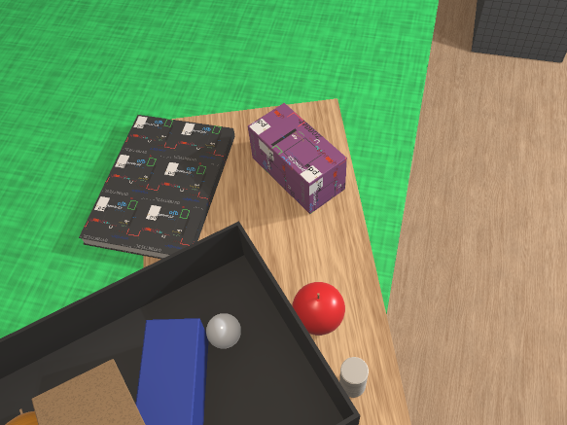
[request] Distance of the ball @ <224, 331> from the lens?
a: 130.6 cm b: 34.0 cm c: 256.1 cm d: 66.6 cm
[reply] d: 66.6 cm
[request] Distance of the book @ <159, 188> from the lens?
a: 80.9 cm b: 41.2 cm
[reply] a: 80.9 cm
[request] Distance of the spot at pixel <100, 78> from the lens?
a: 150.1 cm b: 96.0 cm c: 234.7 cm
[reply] b: 96.0 cm
